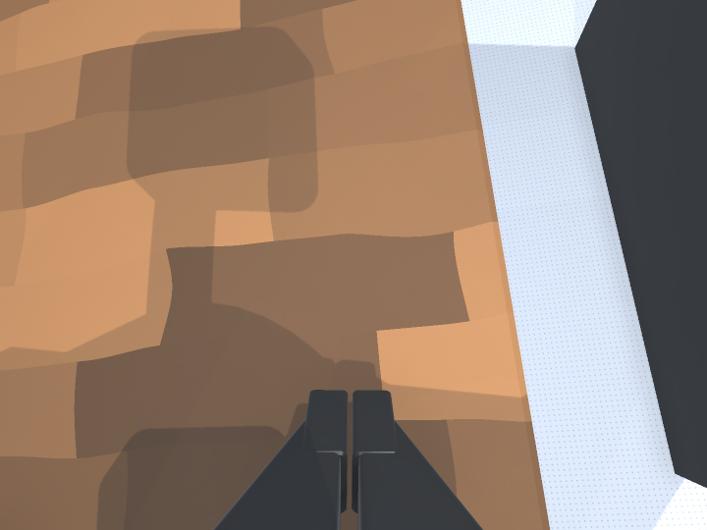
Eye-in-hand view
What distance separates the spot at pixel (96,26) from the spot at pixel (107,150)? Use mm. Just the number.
53
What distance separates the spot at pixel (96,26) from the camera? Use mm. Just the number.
161
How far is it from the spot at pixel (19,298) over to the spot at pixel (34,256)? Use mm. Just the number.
14
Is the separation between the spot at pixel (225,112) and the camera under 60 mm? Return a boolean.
false
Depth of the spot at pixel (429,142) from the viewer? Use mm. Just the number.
128
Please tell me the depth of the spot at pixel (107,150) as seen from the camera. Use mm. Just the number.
148
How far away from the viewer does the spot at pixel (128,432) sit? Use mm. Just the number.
124
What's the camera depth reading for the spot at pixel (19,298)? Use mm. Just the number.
141
